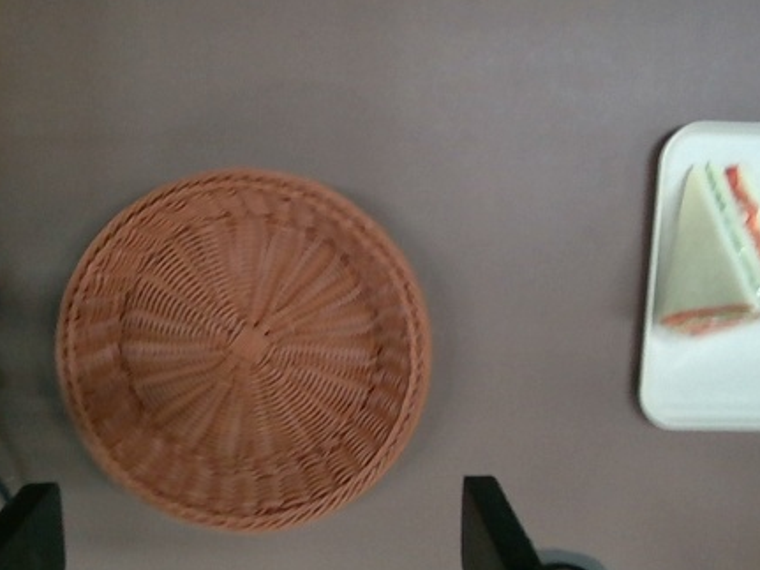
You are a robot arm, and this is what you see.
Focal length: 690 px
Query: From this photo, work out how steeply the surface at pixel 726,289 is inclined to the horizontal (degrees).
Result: About 84°
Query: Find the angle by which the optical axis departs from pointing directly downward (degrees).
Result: About 11°
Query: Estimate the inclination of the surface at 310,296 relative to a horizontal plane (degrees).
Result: About 1°
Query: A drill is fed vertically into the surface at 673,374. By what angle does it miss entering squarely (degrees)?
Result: About 1°
